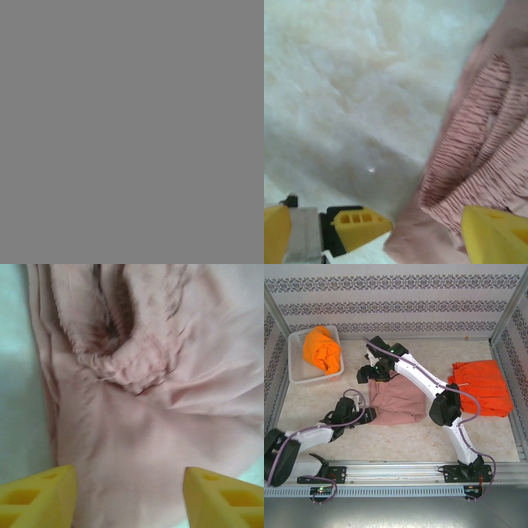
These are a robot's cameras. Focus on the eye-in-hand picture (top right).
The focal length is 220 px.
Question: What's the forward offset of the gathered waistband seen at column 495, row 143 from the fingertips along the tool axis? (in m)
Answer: 0.088 m.

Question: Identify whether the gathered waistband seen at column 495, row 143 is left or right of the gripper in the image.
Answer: Right.

